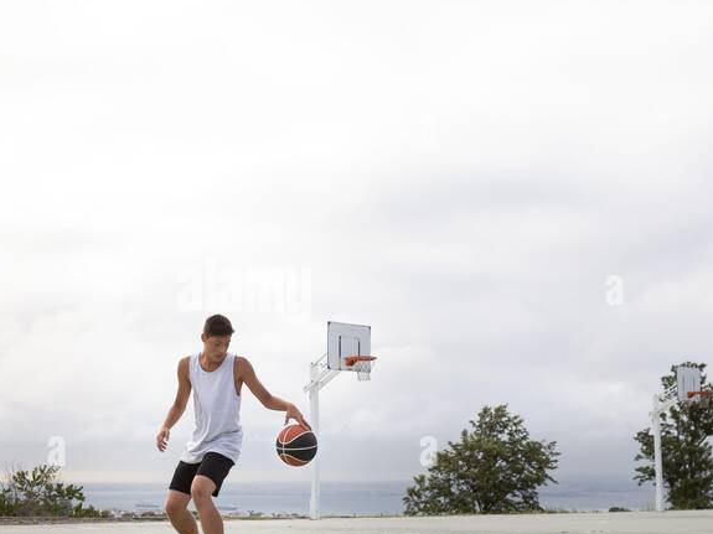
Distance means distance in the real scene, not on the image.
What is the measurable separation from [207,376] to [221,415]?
13.5 inches

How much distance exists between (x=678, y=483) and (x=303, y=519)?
33.0 meters

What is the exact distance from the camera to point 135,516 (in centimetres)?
2615

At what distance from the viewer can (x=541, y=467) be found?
4999cm

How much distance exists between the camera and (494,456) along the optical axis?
5013 centimetres

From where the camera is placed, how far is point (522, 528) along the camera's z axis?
62.1 ft

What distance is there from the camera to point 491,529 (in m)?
18.1

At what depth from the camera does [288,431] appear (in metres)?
9.52

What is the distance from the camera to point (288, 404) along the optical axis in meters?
9.16

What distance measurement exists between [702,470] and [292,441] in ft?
155

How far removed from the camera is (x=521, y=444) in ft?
166

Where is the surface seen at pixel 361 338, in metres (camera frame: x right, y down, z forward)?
(0.11, 2.00, 30.54)

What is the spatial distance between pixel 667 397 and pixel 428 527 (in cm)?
2325

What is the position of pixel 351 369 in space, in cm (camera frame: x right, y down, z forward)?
(-15, 279, 2984)

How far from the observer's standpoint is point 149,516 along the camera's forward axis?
2669 centimetres

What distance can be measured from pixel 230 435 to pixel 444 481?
140 ft

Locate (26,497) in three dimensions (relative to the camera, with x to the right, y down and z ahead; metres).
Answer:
(-8.27, 5.79, 26.90)
